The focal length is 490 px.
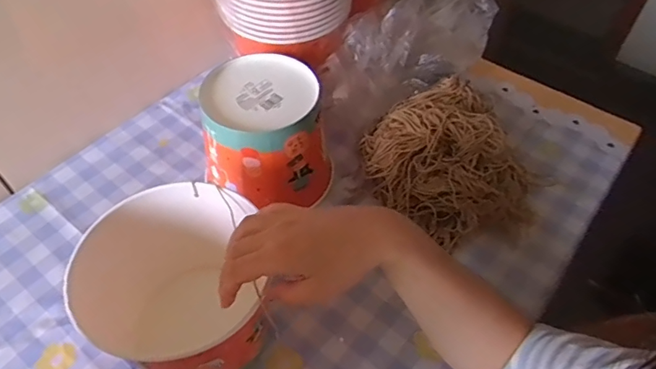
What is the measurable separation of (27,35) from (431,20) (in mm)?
626

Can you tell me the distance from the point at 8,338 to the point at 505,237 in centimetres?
54.6

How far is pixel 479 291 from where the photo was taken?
15.34 inches

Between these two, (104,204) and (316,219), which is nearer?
(316,219)

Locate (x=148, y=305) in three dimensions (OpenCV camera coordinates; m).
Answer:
(-0.182, 0.122, 0.494)

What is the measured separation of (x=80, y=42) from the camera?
79.5 cm

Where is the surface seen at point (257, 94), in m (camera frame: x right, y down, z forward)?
(-0.078, -0.100, 0.544)

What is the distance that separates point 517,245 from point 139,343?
430mm

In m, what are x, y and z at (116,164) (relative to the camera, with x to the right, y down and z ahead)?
(-0.279, -0.027, 0.645)

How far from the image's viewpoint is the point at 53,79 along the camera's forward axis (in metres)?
0.80

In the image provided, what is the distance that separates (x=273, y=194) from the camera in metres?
0.56

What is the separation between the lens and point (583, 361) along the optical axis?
356 mm

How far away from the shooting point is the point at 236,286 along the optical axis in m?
0.35

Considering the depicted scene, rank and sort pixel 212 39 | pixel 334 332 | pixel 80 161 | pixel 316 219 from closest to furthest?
pixel 316 219 < pixel 334 332 < pixel 80 161 < pixel 212 39

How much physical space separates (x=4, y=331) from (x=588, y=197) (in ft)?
2.28

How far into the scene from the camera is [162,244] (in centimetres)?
49.9

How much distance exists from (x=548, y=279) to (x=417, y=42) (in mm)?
369

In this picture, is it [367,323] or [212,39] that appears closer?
[367,323]

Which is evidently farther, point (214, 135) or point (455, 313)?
point (214, 135)

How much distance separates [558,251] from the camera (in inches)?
22.75

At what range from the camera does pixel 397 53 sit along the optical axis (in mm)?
657

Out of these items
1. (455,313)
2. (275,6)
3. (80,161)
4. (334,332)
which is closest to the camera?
(455,313)

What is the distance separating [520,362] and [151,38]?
0.71 m
